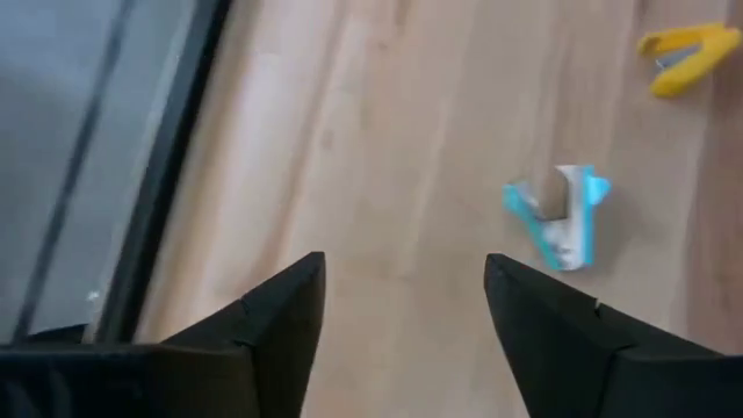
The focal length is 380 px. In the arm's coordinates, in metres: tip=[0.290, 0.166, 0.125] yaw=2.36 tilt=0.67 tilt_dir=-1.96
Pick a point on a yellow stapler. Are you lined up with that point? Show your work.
Yellow stapler: pixel (690, 48)
Where the gripper would land if it went straight down: (451, 295)
Error right in the image ≈ 0.133 m
Error up in the image ≈ 0.124 m
Image right, in the arm's axes = (cos(yaw), sin(yaw)) = (cos(2.36), sin(2.36)) = (-0.710, 0.704)
Image up, in the arm's axes = (-sin(yaw), cos(yaw)) = (-0.704, -0.710)
Move = error right × image right + error up × image up = 0.133 × (-0.710, 0.704) + 0.124 × (-0.704, -0.710) = (-0.182, 0.006) m
New position = tip + move = (0.290, 0.166) + (-0.182, 0.006) = (0.108, 0.172) m
Length of the move = √((-0.182)² + 0.006²) = 0.182 m
Lined up (within 0.02 m)? 0.182 ≥ 0.02, so no
